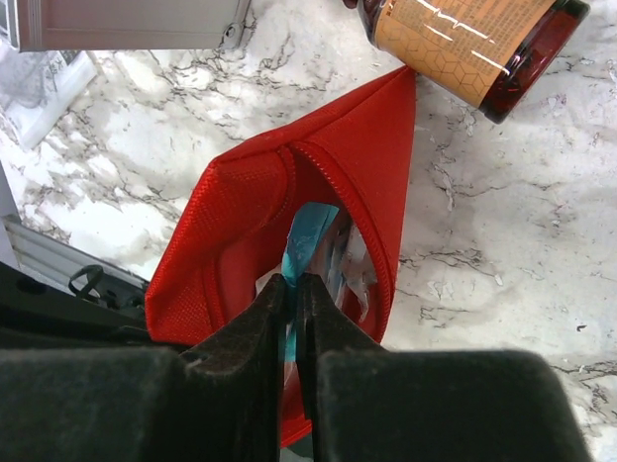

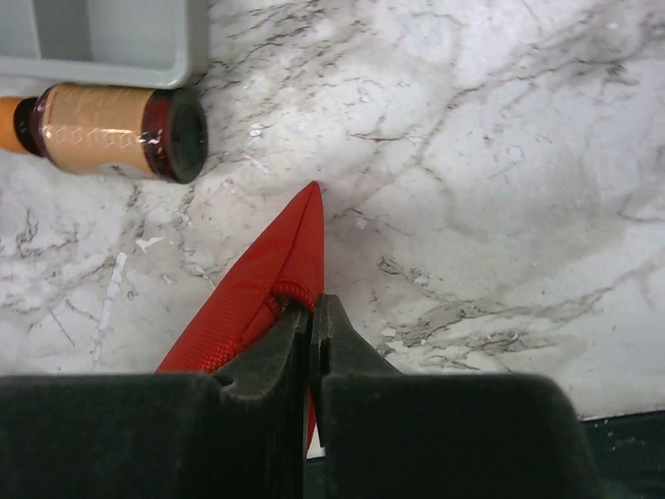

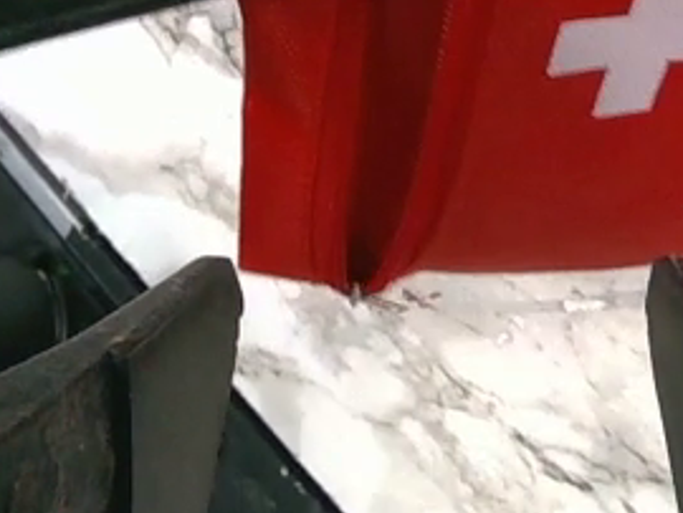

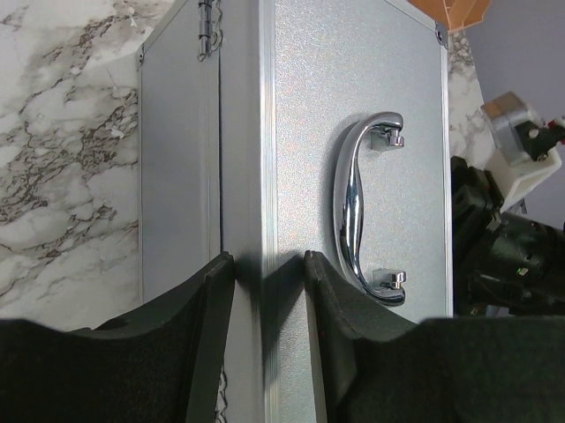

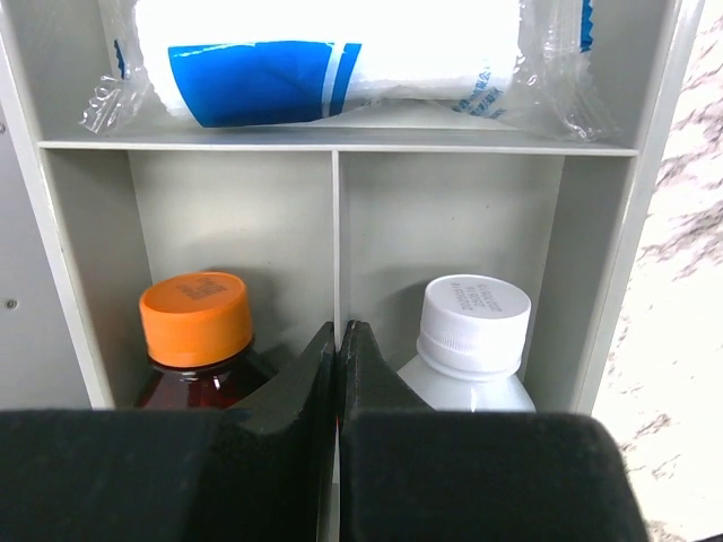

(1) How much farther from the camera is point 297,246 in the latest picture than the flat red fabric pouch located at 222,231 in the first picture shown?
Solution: 7.1 cm
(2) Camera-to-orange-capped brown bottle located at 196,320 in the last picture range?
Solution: approximately 14.0 cm
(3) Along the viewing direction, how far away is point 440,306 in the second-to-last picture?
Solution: approximately 20.8 cm
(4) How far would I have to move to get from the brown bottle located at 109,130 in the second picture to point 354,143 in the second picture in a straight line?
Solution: approximately 11.3 cm
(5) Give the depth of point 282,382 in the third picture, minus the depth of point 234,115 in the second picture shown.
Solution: 15.9 cm
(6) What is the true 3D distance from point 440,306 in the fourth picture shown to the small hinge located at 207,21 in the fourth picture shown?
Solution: approximately 20.1 cm
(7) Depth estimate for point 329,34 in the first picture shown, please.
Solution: approximately 19.8 cm
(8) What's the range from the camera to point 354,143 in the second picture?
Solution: approximately 20.7 cm
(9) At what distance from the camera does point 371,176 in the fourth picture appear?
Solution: approximately 17.3 cm
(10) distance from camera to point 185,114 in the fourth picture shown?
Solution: approximately 18.4 cm
